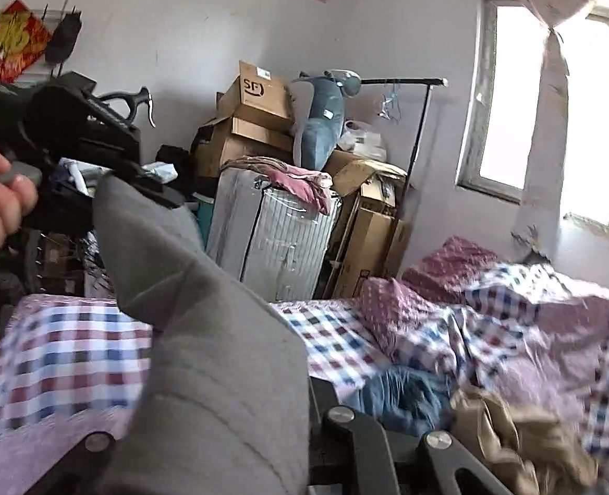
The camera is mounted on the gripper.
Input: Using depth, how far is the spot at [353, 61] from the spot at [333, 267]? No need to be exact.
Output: 4 ft.
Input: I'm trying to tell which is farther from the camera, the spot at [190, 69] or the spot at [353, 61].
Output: The spot at [353, 61].
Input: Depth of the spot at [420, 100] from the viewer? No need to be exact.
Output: 5 ft.
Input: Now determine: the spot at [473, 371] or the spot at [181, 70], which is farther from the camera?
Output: The spot at [181, 70].
